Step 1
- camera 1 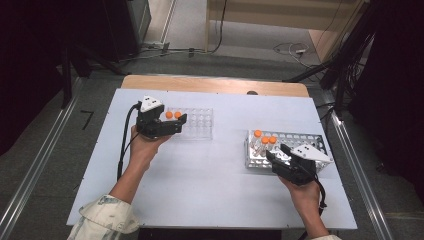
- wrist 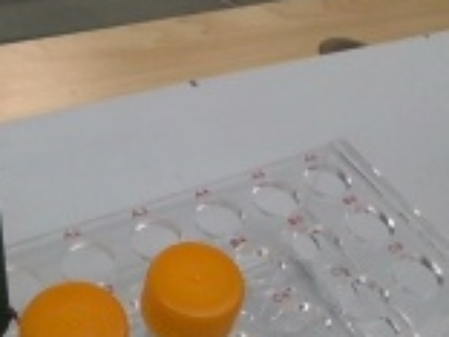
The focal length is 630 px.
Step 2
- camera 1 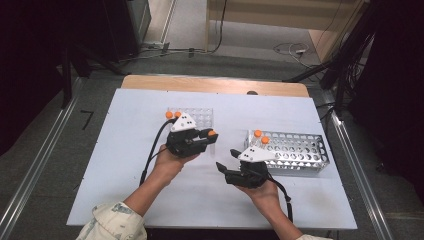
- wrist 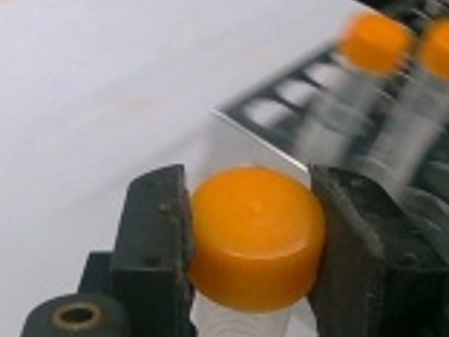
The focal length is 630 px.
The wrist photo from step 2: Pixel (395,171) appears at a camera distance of 25.0 cm.
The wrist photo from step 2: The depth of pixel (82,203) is 30.2 cm.
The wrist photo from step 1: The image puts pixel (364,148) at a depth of 37.2 cm.
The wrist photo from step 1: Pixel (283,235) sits 21.3 cm from the camera.
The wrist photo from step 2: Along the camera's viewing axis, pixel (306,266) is 9.7 cm out.
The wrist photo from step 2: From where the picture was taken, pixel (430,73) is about 22.1 cm away.
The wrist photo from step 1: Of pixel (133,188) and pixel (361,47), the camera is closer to pixel (133,188).
